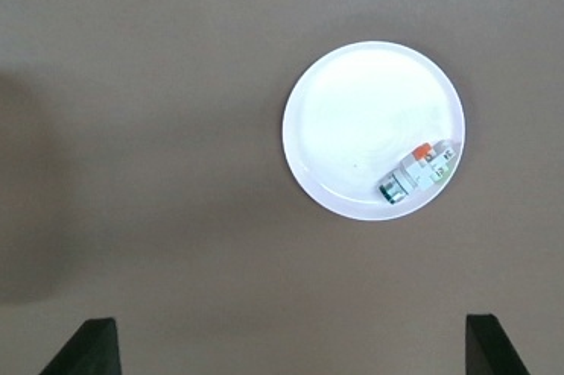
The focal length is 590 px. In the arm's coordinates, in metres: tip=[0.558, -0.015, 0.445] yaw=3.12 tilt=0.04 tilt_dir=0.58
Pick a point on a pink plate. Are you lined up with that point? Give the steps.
Pink plate: pixel (353, 113)
Going straight down, the gripper lands at: (331, 111)
Error right in the picture ≈ 0.023 m
Error up in the picture ≈ -0.003 m
Picture right, in the arm's axes = (cos(yaw), sin(yaw)) = (cos(3.12), sin(3.12)) = (-1.000, 0.022)
Picture up, in the arm's axes = (-sin(yaw), cos(yaw)) = (-0.022, -1.000)
Move = error right × picture right + error up × picture up = 0.023 × (-1.000, 0.022) + (-0.003) × (-0.022, -1.000) = (-0.023, 0.004) m
Goal = tip + move = (0.558, -0.015) + (-0.023, 0.004) = (0.535, -0.011) m
Distance to move = √((-0.023)² + 0.004²) = 0.023 m
Lined up (within 0.02 m)? 0.023 ≥ 0.02, so no
